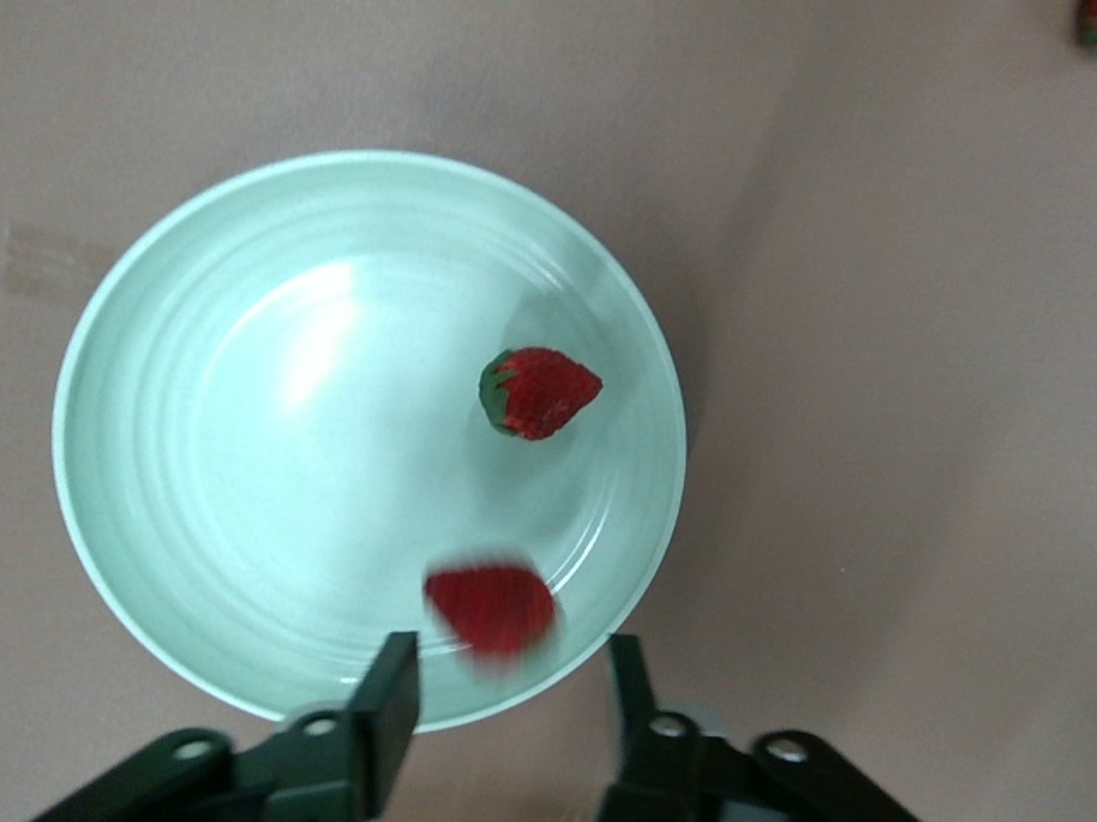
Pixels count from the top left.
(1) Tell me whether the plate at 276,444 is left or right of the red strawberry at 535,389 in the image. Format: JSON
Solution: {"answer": "left"}
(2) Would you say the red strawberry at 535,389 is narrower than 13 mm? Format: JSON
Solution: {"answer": false}
